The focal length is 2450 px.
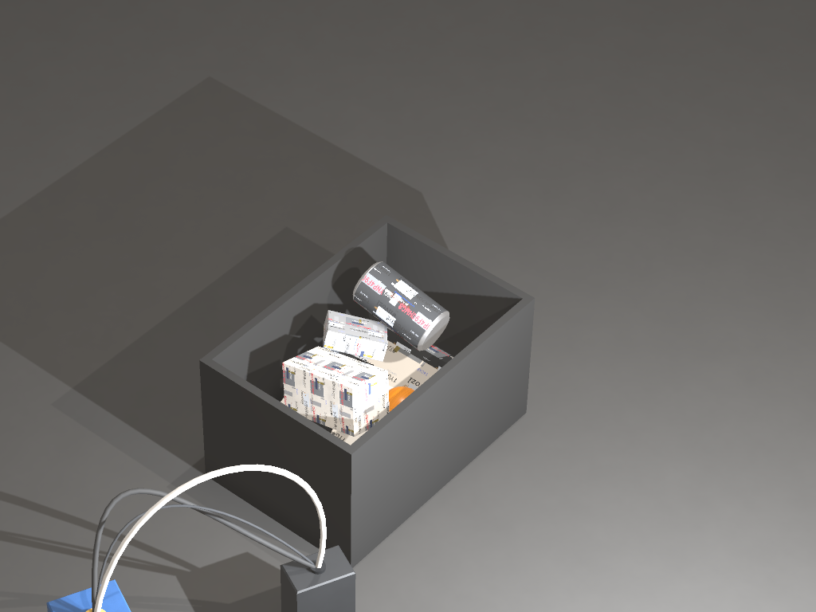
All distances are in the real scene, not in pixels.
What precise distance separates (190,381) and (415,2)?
3.175ft

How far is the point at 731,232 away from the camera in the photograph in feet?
12.21

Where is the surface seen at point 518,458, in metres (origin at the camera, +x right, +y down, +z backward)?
(0.152, 0.210, -3.369)

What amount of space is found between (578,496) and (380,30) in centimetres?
108.0

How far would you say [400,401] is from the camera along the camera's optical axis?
324.3 cm

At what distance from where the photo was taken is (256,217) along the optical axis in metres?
3.73

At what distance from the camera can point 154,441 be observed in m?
3.38

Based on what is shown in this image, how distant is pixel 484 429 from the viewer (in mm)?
3349

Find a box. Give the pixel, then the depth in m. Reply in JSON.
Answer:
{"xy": [336, 390], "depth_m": 3.146}

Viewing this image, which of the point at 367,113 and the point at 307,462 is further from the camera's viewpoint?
the point at 367,113

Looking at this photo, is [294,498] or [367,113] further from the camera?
[367,113]

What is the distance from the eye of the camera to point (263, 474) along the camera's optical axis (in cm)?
323.3

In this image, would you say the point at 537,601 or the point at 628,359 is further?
the point at 628,359

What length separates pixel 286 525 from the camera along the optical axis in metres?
3.26

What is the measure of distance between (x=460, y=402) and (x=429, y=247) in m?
0.24

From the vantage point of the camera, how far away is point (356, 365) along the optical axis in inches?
125.45

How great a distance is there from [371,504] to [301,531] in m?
0.12

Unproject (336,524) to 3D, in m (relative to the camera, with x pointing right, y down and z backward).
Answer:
(-0.093, 0.284, -3.179)
